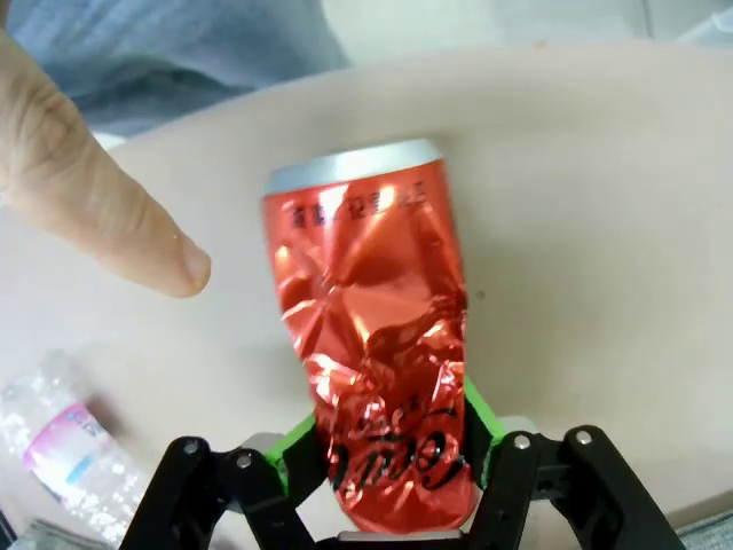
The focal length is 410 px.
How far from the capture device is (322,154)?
0.511 ft

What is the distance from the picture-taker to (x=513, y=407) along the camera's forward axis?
0.534ft

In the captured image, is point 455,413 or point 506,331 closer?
point 455,413

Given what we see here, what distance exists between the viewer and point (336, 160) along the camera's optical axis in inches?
4.06

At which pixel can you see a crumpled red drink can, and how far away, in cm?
(372, 343), 10.7 cm

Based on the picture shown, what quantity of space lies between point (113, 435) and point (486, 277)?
0.732 ft

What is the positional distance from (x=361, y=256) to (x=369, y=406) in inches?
1.60

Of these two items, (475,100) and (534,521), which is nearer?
(475,100)

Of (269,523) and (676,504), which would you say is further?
(676,504)

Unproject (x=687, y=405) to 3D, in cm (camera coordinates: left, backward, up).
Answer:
(-15.0, -14.8, -5.6)

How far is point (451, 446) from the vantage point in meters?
0.115

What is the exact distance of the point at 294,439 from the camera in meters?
0.112

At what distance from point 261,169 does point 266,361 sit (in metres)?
0.082

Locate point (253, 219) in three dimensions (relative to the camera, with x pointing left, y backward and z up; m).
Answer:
(0.045, -0.166, 0.027)

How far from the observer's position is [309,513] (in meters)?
0.193

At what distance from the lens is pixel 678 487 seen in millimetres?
156

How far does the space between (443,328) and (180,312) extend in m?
0.128

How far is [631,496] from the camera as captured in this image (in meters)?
0.071
